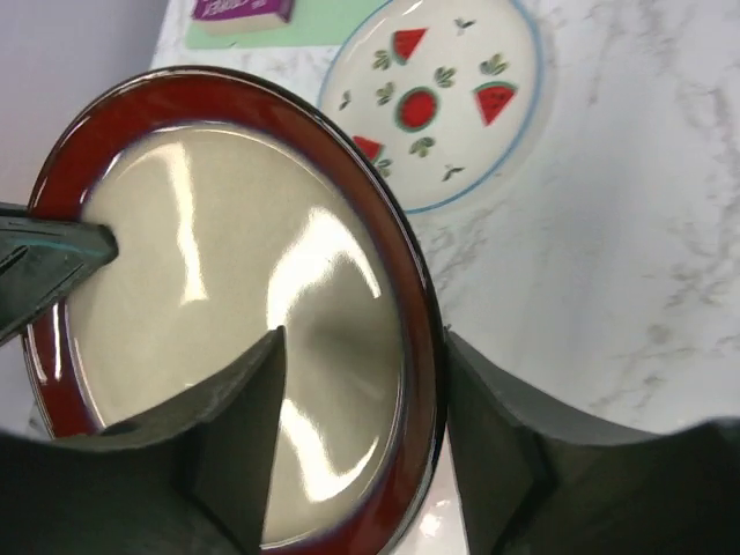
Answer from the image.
the dark maroon-rimmed plate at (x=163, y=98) lateral side relative to the gripper: left
remaining gripper advance to the dark maroon-rimmed plate (millimetres): 77
